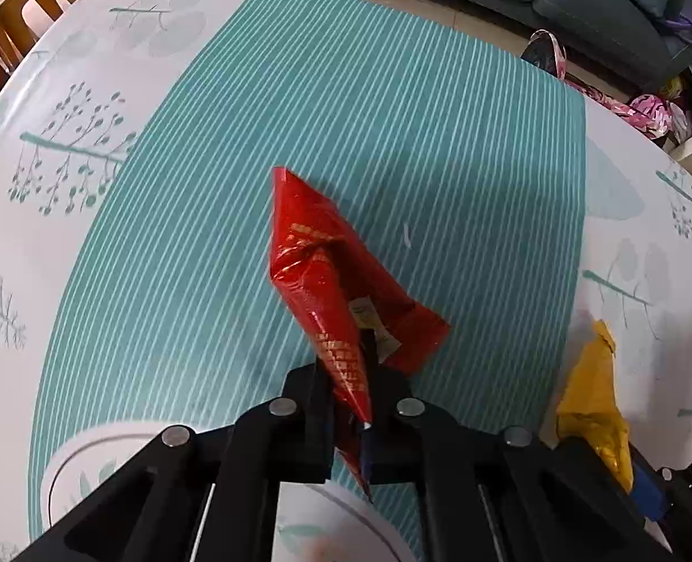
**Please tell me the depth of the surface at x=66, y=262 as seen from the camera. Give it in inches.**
~4.9 in

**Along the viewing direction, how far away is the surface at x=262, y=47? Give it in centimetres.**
~14.9 cm

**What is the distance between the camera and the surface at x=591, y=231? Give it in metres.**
~0.148 m

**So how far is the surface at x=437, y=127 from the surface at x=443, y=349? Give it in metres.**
~0.100 m

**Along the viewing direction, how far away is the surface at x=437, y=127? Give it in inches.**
~5.9 in

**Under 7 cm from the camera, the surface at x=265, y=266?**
no

